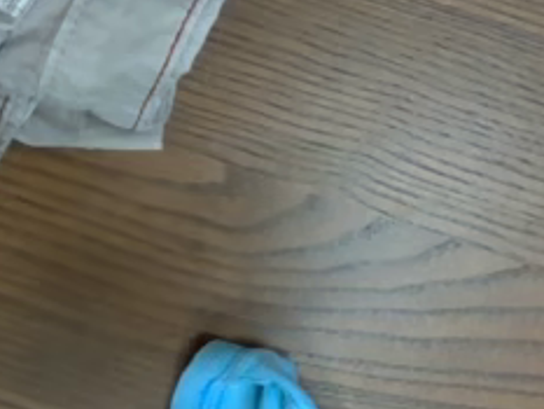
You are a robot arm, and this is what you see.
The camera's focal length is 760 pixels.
(1) Tell me how far it is between the point at column 260, row 188 and the point at column 243, row 335. I need it in inches. Number only.
Solution: 2.5
(2) What is the distance between the camera and the point at column 272, row 400, in inches? Number only.
Solution: 12.2
(3) What's the spatial distance between the point at column 521, row 178 and the point at column 272, row 400, in inches? Number only.
Solution: 5.4
(4) What distance separates the point at column 243, row 335 from the camera, in inches? Number only.
Solution: 12.7
(5) How distant is the point at column 330, row 326 from the point at column 510, row 248, in inches? Number only.
Solution: 3.2
(6) Tell me the distance from the camera to the point at column 510, row 248. I need it in inches. Number only.
Solution: 12.9
(7) Estimate depth: the point at column 521, row 178. I need it in inches. Number only.
Solution: 12.9
(8) For this image, determine the depth of the point at column 234, row 139. I need it in inches. Number only.
Solution: 12.5
